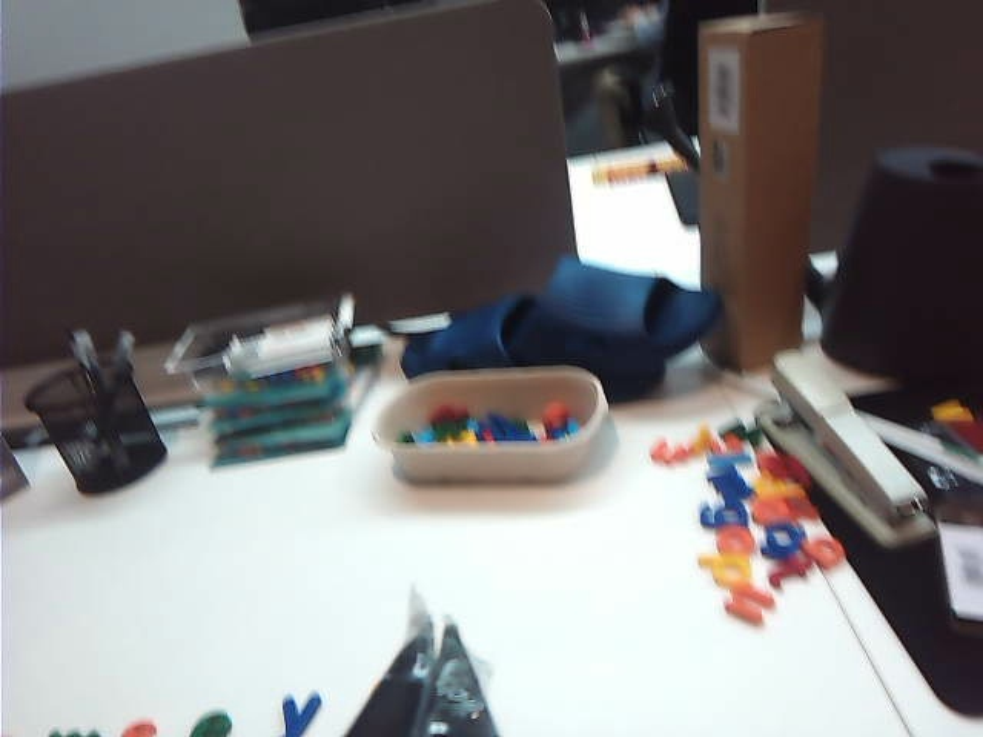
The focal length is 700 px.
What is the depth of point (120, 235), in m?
0.754
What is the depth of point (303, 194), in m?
0.735
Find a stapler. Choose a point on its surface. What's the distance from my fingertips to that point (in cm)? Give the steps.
Where the fingertips would meet: at (434, 638), depth ≈ 9.6 cm
Stapler: at (814, 423), depth ≈ 49.2 cm
Forward = object depth − fingertip depth = 49.2 − 9.6 = 39.6 cm
Right of the fingertips ≈ 23.0 cm
Down from the fingertips ≈ 0.3 cm
Total distance = √(forward² + right² + down²) = √(39.6² + 23.0² + 0.3²) = 45.8 cm
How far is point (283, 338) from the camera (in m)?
0.710
